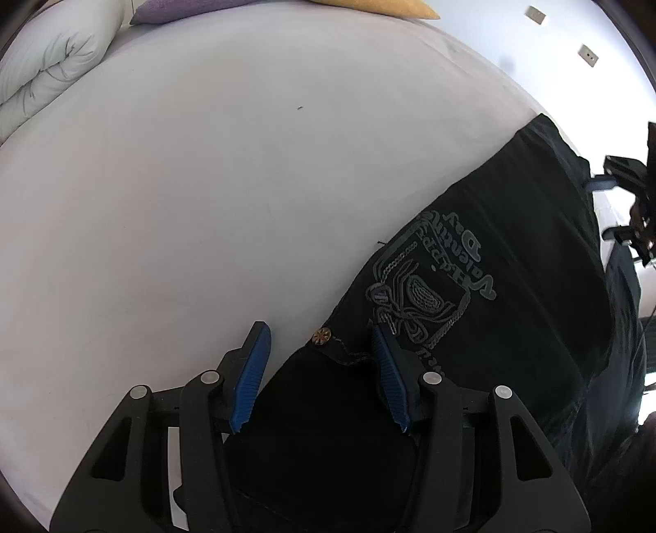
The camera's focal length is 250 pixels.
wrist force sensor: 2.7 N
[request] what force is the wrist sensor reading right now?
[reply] 2.7 N
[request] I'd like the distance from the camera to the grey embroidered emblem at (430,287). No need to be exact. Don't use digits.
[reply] Twelve centimetres.
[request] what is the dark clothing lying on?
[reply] a bed with a white sheet
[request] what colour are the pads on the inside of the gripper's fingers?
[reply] the pads are blue.
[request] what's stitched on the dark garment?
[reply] it has grey embroidery with some lettering and a looping line design.
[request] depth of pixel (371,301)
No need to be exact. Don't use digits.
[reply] Twelve centimetres.
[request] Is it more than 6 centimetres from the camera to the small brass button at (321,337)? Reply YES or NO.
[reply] YES.
